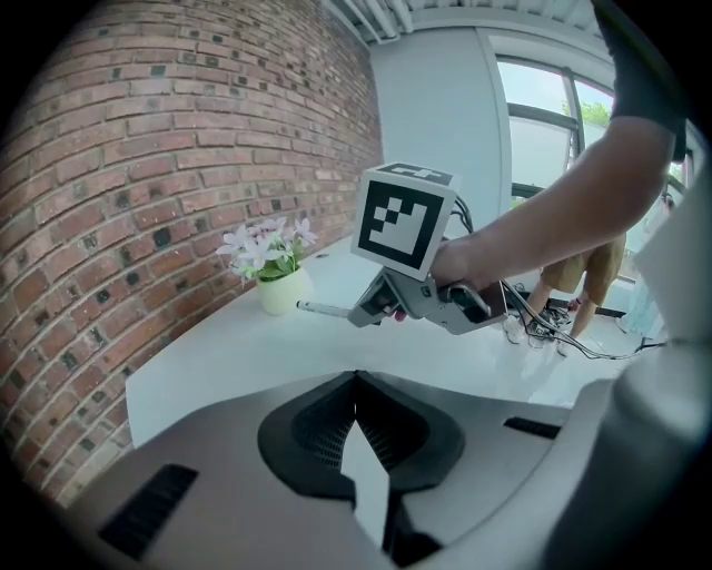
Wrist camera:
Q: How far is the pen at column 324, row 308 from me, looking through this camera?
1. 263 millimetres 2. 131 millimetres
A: 1. 263 millimetres
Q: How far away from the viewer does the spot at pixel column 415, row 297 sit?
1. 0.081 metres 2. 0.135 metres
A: 2. 0.135 metres
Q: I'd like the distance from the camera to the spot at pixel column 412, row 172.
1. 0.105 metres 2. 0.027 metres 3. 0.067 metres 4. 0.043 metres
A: 1. 0.105 metres
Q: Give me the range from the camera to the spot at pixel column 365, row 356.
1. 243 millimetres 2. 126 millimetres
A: 1. 243 millimetres
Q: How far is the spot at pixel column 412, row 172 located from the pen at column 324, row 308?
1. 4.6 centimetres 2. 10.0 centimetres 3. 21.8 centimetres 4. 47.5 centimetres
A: 3. 21.8 centimetres
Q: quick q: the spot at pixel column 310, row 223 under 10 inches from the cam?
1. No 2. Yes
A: 1. No
